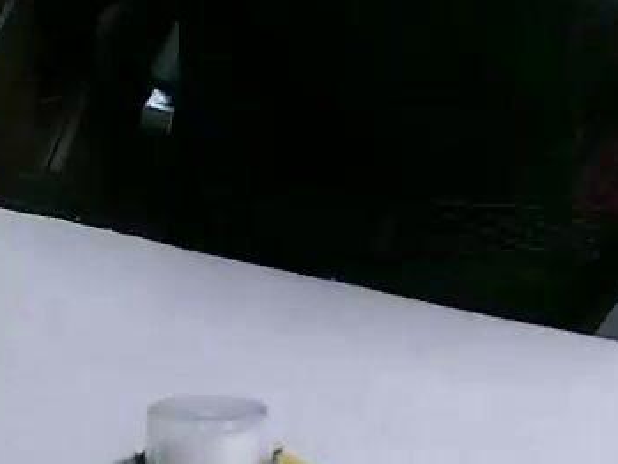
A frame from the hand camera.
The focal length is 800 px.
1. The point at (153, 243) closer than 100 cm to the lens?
Yes.
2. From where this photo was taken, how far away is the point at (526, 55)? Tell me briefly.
49.5 cm, roughly.
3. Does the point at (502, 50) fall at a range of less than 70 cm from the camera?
Yes.
